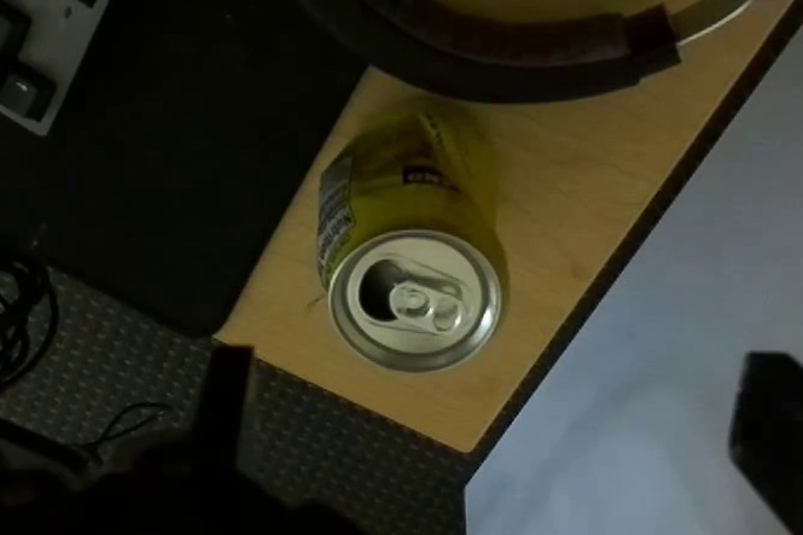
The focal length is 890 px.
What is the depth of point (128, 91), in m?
0.380
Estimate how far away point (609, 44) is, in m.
0.309
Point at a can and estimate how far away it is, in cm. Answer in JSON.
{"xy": [409, 249], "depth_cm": 27.3}
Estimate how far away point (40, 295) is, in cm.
63.0
